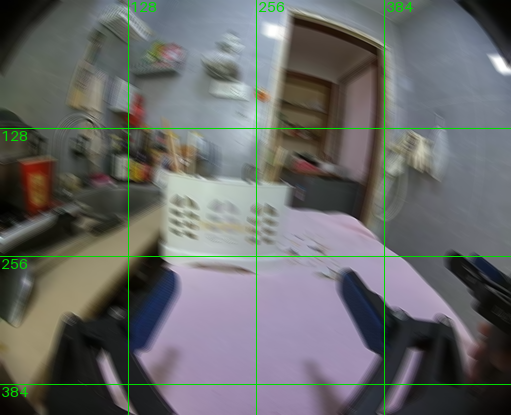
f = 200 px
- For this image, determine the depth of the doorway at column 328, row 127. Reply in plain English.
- From the lens, the doorway at column 328, row 127 is about 80.3 in away.
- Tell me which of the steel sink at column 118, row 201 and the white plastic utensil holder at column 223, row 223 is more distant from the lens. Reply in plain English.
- Seen from the camera, of the steel sink at column 118, row 201 and the white plastic utensil holder at column 223, row 223 the further one is the steel sink.
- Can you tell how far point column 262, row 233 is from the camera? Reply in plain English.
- In camera coordinates, point column 262, row 233 has a depth of 10.7 in.
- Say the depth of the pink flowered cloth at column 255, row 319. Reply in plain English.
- The camera is separated from the pink flowered cloth at column 255, row 319 by 7.2 in.
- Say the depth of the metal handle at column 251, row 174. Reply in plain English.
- The z-distance from the camera to the metal handle at column 251, row 174 is 12.2 in.
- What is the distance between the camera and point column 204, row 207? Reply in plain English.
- The range from the camera to point column 204, row 207 is 9.7 in.
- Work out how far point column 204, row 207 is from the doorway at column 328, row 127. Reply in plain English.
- Point column 204, row 207 and the doorway at column 328, row 127 are 89.1 in apart.
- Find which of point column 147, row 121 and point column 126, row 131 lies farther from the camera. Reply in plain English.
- Between point column 147, row 121 and point column 126, row 131, the one lying at greater depth is point column 147, row 121.
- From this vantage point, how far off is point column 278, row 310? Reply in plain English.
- The z-distance from the camera to point column 278, row 310 is 8.0 in.
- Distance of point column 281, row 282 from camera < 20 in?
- yes
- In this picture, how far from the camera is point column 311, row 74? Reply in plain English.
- Along the camera's viewing axis, point column 311, row 74 is 72.7 in out.
